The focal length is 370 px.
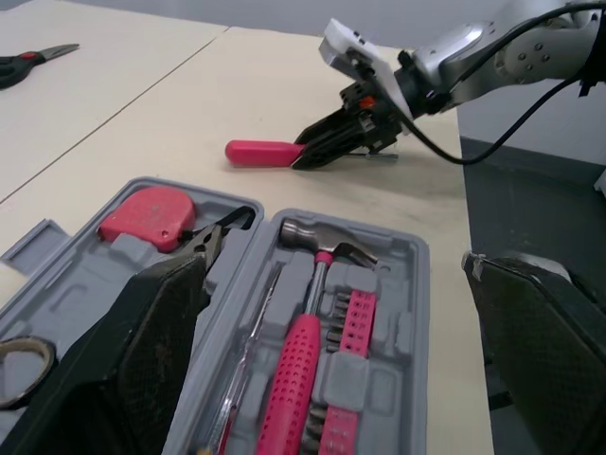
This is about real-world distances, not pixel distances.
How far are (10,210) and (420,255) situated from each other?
1.061 ft

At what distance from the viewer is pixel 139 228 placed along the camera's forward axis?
0.265 meters

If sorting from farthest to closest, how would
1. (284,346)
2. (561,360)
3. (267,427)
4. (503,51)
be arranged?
(503,51), (284,346), (267,427), (561,360)

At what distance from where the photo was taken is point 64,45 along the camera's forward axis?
1.775ft

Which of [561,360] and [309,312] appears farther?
[309,312]

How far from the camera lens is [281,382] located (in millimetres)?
197

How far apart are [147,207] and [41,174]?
0.445ft

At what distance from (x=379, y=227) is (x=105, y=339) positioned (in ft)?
0.782

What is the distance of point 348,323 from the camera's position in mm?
224

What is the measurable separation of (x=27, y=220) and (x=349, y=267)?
254mm

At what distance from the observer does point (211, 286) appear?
244 mm

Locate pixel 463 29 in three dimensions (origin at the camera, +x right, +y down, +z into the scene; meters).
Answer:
(0.126, -0.157, 0.297)

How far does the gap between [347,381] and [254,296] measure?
78 mm

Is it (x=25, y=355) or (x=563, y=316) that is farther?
(x=25, y=355)

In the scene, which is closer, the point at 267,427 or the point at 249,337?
the point at 267,427

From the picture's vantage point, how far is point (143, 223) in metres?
0.269

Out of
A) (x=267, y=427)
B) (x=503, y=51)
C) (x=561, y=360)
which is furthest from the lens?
(x=503, y=51)

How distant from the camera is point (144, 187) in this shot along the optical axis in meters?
0.305

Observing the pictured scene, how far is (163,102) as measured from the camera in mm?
442

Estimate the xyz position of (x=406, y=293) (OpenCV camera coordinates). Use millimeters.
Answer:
(68, 45, 250)

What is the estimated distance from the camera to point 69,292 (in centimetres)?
23.4

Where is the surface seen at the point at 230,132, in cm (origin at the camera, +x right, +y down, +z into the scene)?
(-8.1, -10.1, 40.0)

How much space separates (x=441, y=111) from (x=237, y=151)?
0.187 metres
